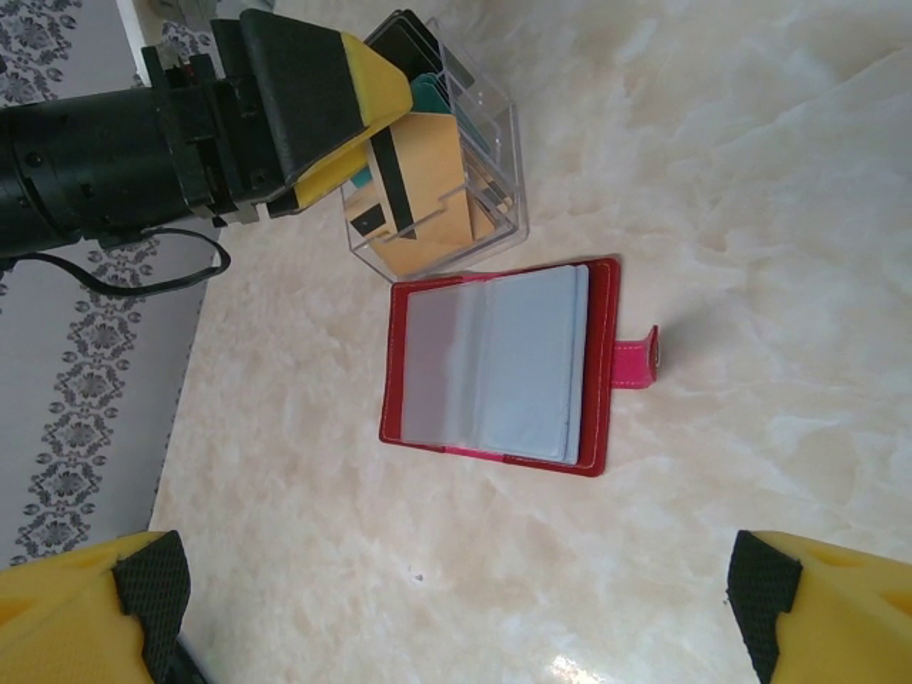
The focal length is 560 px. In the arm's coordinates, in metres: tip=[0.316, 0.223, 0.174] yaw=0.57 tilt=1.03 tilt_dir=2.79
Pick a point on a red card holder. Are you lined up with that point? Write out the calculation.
Red card holder: pixel (616, 364)
Spot straight below the gripper: (771, 536)
Error right in the picture ≈ -0.053 m
Error up in the picture ≈ 0.075 m
Picture right, in the arm's axes = (cos(yaw), sin(yaw)) = (cos(0.57), sin(0.57)) = (0.842, 0.540)
Picture up, in the arm's axes = (-sin(yaw), cos(yaw)) = (-0.540, 0.842)
Move = error right * picture right + error up * picture up = -0.053 * (0.842, 0.540) + 0.075 * (-0.540, 0.842) = (-0.085, 0.035) m
Target = tip + move = (0.316, 0.223) + (-0.085, 0.035) = (0.231, 0.258) m
Distance to move = sqrt((-0.085)^2 + 0.035^2) = 0.092 m
Lined up (within 0.02 m)? 0.092 >= 0.02, so no
